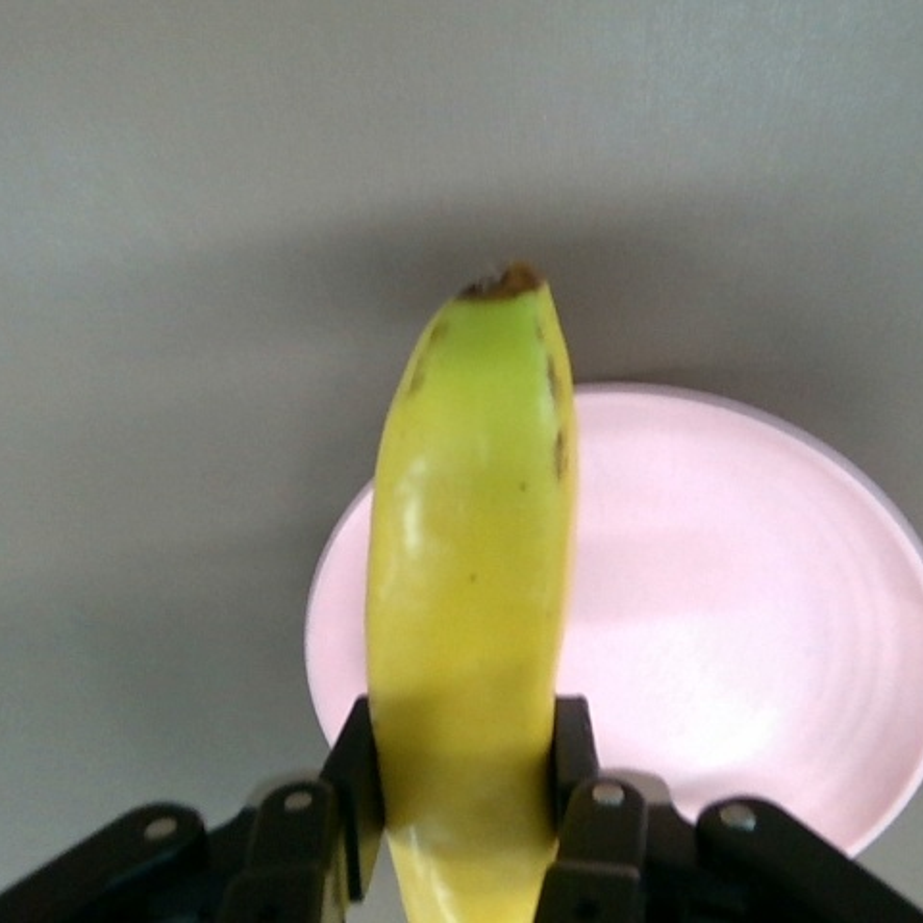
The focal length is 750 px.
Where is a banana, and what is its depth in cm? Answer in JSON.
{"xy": [473, 472], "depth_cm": 11.4}
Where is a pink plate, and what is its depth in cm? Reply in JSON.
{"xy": [756, 648], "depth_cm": 23.9}
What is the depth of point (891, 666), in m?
0.225
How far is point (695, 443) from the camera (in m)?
0.212
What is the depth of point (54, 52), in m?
0.207
